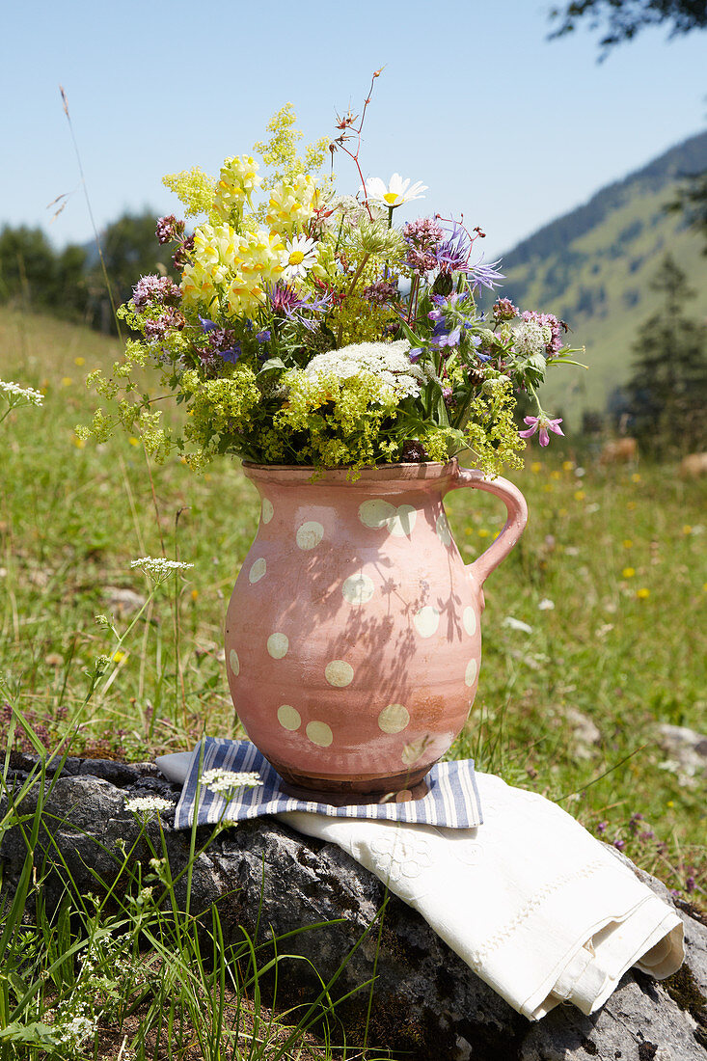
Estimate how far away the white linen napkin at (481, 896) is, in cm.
83.4
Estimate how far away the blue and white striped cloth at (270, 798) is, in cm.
88.7
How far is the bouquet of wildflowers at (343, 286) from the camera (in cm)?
82.7
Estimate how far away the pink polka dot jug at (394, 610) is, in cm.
85.4
